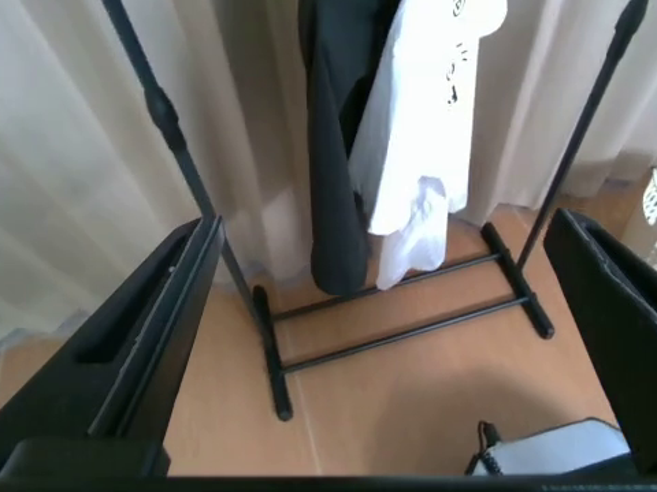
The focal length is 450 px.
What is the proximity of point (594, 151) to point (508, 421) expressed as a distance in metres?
0.799

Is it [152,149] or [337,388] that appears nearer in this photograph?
[152,149]

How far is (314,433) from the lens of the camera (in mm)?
1145

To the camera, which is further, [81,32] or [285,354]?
[285,354]

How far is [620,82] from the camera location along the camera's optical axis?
1.035m

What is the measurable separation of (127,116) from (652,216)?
1.218 metres

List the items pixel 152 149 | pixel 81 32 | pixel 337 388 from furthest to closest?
pixel 337 388
pixel 152 149
pixel 81 32

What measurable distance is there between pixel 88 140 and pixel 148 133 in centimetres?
11.4

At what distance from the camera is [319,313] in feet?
4.419

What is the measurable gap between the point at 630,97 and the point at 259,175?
0.943m

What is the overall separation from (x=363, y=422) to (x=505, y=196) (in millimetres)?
825

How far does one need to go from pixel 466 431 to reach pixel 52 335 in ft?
4.156

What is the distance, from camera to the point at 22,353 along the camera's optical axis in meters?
1.407

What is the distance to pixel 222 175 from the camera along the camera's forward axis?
40.83 inches

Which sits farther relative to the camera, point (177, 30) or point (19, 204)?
point (19, 204)

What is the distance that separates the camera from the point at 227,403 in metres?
1.226

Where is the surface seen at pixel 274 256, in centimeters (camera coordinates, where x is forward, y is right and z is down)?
(130.5, -15.3, 2.9)

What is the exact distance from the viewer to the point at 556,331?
1223mm

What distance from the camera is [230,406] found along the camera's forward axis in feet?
4.010

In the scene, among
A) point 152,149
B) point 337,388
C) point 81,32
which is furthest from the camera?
point 337,388

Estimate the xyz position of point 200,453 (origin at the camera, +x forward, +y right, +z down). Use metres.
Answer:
(1.152, -0.325, 0.531)

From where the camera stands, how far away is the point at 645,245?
3.509 feet

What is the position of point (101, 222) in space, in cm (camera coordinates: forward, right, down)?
(108.5, -53.6, -5.7)
